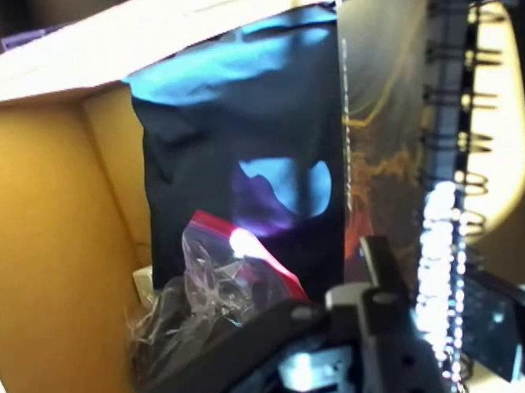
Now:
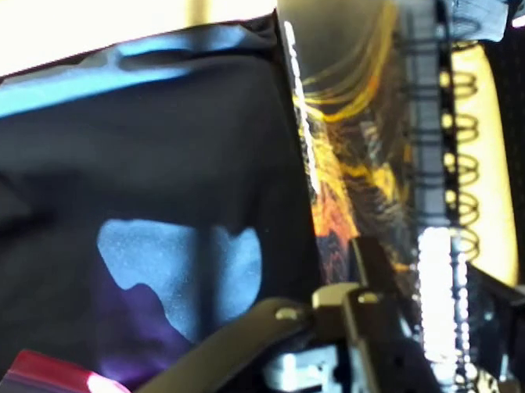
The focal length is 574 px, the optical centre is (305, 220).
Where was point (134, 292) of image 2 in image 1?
[256, 179]
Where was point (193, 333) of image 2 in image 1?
[293, 204]
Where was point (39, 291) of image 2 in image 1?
[201, 179]
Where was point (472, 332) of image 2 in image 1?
moved
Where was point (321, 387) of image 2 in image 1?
moved
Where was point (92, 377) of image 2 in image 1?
[234, 230]
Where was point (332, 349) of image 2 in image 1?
moved
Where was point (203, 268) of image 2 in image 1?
[298, 165]
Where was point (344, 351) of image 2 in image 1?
on the gripper
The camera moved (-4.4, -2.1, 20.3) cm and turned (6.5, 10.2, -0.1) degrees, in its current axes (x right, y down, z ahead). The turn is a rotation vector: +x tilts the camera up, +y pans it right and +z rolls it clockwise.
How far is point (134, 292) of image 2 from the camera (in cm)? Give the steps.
Match in image 1: (256, 179)
Lens distortion: small
With the camera's turn undone = (256, 179) rotated by (-6.5, -10.2, 0.1) degrees = (150, 244)
Parallax in y = 244 - 292 = -48 px
Pixels from centre = 244 - 220 = 24 px
Depth = (focal length * move down - pixels from centre * move ahead) / parallax = (574 * (-2.1) - 24 * 20.3) / (-48) = (-1205.4 - 487.2) / (-48) = -1692.6 / (-48) = 35.3 cm
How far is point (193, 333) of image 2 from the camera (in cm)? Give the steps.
Match in image 1: (293, 204)
Lens distortion: small
With the camera's turn undone = (293, 204) rotated by (-6.5, -10.2, 0.1) degrees = (189, 270)
Parallax in y = 270 - 333 = -63 px
Pixels from centre = 270 - 220 = 50 px
Depth = (focal length * move down - pixels from centre * move ahead) / parallax = (574 * (-2.1) - 50 * 20.3) / (-63) = (-1205.4 - 1015) / (-63) = -2220.4 / (-63) = 35.2 cm
